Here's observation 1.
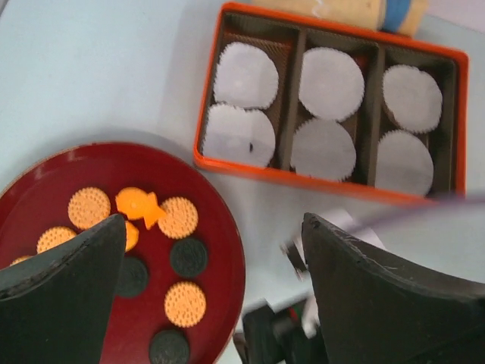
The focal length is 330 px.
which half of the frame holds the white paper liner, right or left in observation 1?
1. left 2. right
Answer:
2
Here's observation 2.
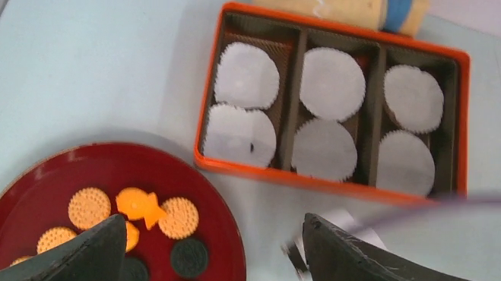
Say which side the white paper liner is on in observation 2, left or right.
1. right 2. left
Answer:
1
